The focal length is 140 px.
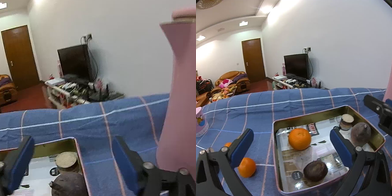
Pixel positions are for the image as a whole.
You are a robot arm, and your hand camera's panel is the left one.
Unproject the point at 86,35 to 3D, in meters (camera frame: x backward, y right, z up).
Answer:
(-1.512, -0.118, 0.758)

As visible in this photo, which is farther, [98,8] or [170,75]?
[98,8]

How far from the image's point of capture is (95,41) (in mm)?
1457

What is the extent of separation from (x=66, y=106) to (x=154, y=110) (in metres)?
1.631

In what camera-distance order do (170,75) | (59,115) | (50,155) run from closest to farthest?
1. (50,155)
2. (59,115)
3. (170,75)

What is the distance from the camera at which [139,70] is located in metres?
1.129

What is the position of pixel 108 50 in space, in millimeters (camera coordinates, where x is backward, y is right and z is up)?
(-1350, 118, 488)

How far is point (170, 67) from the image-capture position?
0.873m

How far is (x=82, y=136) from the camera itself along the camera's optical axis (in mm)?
241

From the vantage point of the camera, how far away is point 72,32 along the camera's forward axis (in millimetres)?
1757

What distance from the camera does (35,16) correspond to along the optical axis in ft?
9.326

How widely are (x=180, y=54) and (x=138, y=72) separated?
3.545ft

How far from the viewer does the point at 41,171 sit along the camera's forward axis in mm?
192

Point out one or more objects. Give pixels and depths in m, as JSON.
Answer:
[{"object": "stemmed dark fruit", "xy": [70, 190], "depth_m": 0.117}]

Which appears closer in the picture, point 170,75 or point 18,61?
point 170,75

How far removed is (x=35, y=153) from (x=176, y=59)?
10.08 inches

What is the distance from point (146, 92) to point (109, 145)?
1.004 m

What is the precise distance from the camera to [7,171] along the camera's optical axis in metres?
0.059
